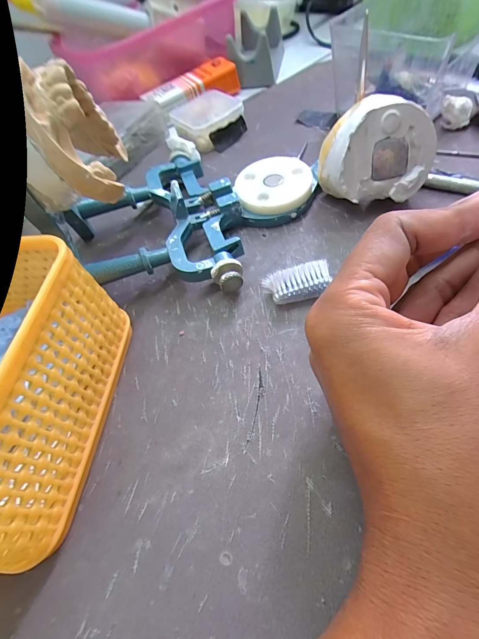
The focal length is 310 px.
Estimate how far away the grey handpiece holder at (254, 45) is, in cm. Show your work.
Edges: (245, 11), (245, 89)
Actual span: about 8.6 cm
Apparent span = 89 - 11 = 78 px
Distance from the camera = focal length * actual span / apparent span = 310 * 8.6 / 78 = 34.2 cm
